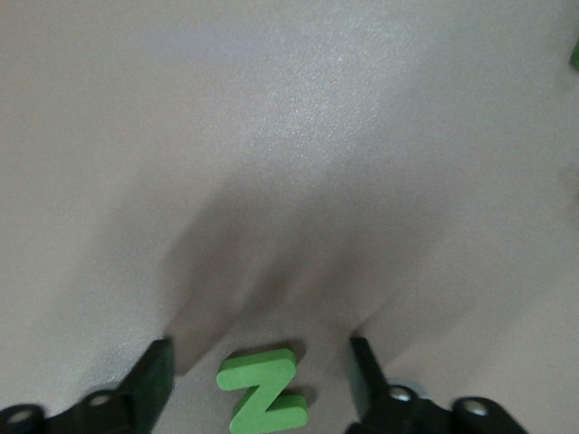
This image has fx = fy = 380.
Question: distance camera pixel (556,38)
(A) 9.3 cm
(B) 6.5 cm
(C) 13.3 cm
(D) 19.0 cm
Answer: C

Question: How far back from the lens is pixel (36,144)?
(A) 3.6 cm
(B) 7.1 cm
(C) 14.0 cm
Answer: C

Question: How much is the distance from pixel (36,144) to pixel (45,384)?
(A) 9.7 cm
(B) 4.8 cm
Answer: A

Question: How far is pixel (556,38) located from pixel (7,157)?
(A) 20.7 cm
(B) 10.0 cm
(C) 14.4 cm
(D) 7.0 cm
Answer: A

